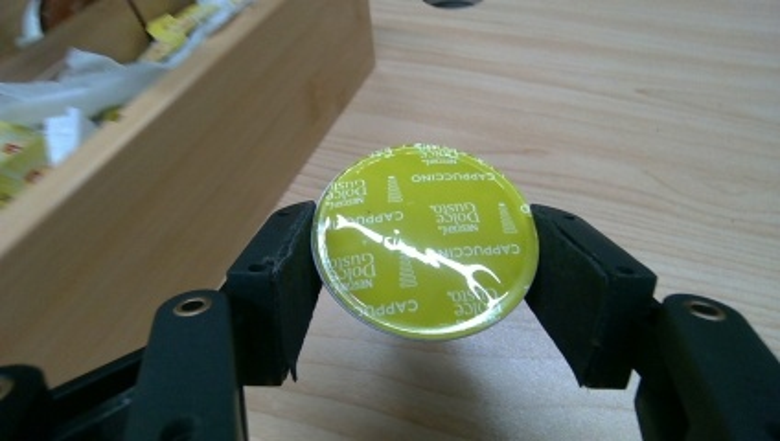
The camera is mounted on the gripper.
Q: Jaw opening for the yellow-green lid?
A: Roughly 4.7 cm.
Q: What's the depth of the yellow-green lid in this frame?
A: Roughly 8.1 cm.
